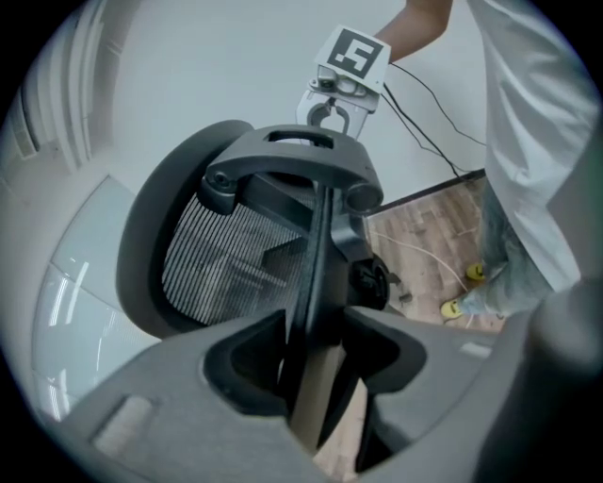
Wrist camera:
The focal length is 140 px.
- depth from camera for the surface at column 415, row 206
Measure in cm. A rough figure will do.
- about 105 cm
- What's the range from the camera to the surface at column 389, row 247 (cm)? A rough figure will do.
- about 105 cm
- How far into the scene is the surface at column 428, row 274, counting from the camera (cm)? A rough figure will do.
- about 78 cm
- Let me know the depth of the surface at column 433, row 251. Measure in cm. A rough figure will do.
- about 81 cm
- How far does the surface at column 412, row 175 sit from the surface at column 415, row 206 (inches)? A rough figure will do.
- about 10 in
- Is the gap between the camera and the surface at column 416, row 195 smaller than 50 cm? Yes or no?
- no
